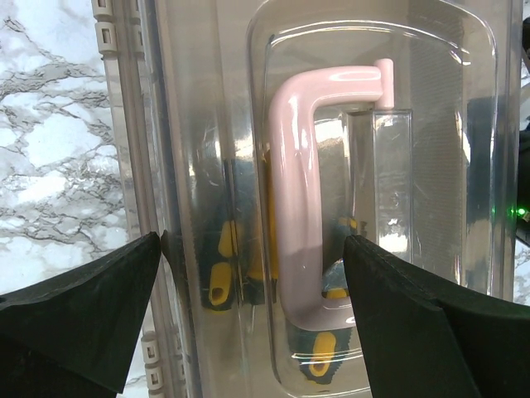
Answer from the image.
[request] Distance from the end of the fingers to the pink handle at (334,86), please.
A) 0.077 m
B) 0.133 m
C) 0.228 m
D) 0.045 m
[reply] A
